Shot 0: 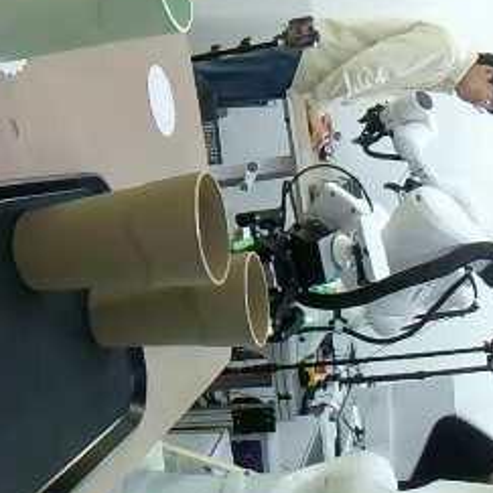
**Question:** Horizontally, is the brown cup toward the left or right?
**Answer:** Left

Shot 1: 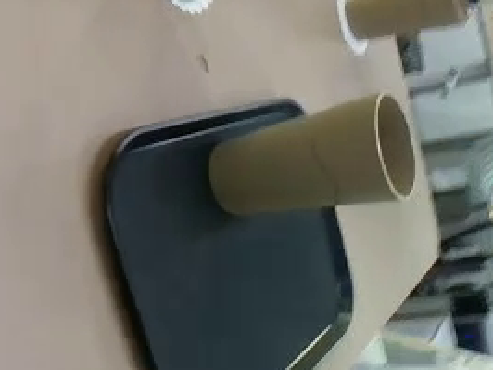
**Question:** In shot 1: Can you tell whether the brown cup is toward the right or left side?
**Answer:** Right

